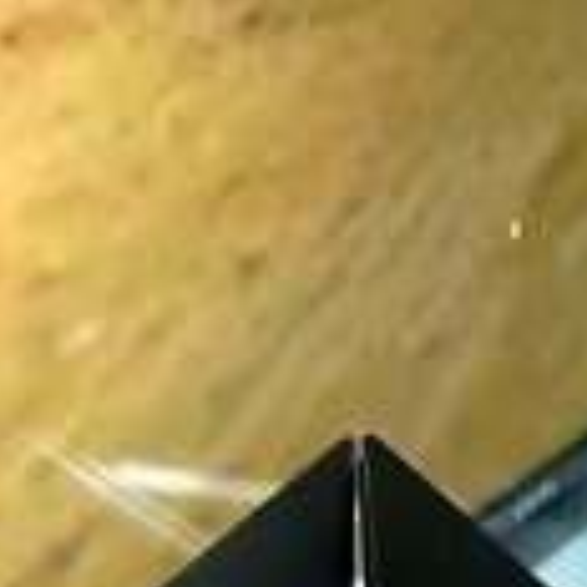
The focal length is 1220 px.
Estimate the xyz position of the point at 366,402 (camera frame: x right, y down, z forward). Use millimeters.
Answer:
(31, 46, 517)

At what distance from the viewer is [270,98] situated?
0.461 m

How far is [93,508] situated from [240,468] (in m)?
0.063

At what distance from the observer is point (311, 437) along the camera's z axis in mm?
504

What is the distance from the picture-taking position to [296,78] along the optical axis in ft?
1.526

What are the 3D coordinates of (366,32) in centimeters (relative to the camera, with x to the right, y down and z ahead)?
(2.9, -10.3, 47.9)

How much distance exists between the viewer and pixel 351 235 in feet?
1.624

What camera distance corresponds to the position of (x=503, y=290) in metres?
0.548

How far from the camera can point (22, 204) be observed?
41.7 centimetres

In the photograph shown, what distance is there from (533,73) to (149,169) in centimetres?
18.9

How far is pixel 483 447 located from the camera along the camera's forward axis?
56.2cm

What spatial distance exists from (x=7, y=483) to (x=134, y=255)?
92 millimetres

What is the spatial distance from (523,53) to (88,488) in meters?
0.260

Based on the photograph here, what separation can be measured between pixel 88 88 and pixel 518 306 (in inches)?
9.15

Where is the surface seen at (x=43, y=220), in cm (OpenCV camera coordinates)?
(-8.6, -2.5, 42.2)

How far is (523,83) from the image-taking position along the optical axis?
53.0cm

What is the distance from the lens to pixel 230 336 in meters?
0.473

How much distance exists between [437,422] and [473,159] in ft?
0.388
